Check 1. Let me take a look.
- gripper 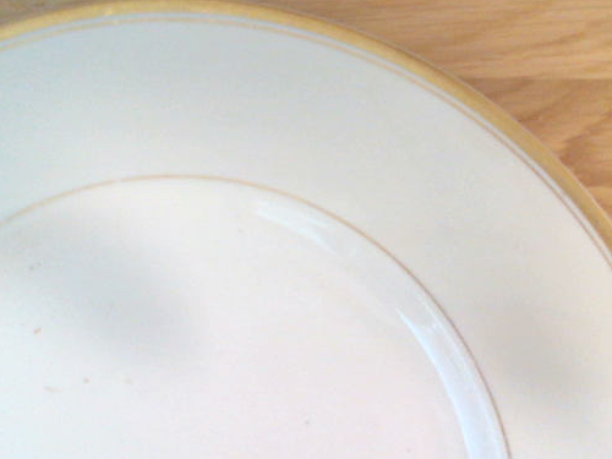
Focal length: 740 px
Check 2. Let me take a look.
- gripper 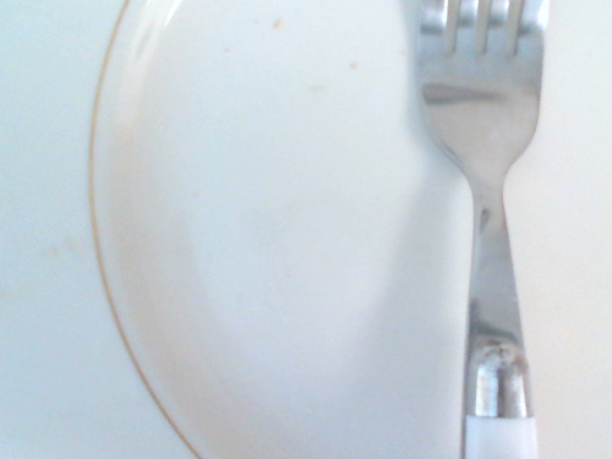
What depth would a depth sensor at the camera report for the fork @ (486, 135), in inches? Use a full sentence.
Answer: By my estimate, the fork @ (486, 135) is 6.1 inches from the camera.
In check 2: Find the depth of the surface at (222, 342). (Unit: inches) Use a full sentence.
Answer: The distance from the camera to the surface at (222, 342) is 6.4 inches.
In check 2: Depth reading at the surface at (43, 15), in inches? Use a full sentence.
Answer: The estimated depth of the surface at (43, 15) from the camera is 6.2 inches.
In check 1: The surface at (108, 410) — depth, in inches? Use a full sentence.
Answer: Seen from the camera, the surface at (108, 410) lies at a depth of 7.7 inches.
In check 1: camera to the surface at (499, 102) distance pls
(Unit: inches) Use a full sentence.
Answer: The surface at (499, 102) is at a depth of 7.4 inches.
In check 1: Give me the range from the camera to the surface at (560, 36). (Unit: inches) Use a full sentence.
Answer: The camera is separated from the surface at (560, 36) by 7.4 inches.
